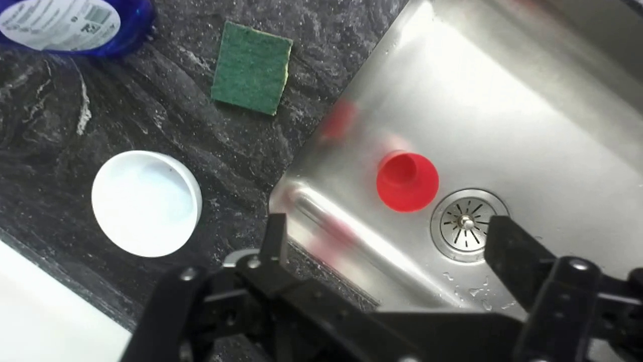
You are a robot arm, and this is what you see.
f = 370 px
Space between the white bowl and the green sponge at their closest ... 0.070 metres
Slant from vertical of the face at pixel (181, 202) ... 87°
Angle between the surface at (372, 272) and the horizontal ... 34°
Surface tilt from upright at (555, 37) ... 56°
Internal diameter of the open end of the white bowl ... 0.108 metres
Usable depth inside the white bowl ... 0.047 metres
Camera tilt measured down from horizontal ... 75°
